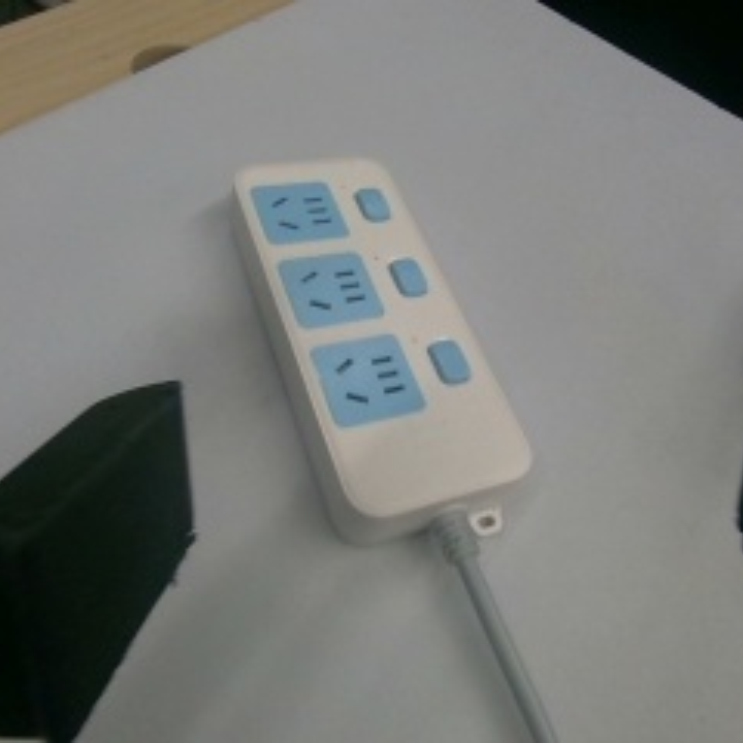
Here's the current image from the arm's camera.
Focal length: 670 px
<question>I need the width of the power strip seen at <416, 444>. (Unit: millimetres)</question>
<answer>~73 mm</answer>
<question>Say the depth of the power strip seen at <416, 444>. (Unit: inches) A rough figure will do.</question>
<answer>~9 in</answer>
